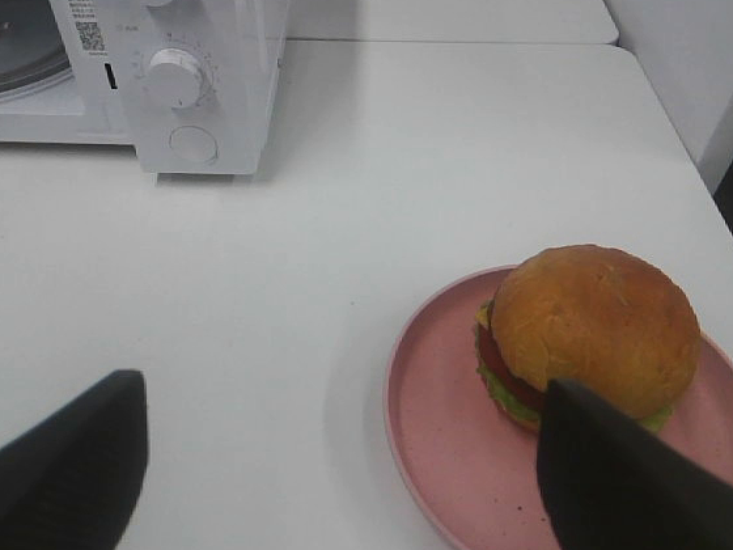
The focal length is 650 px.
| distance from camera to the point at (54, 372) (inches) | 16.0 |
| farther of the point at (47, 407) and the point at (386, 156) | point at (386, 156) |
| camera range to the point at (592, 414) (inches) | 4.3 |
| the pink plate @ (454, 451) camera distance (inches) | 14.4 |
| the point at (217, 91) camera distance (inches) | 18.1 |
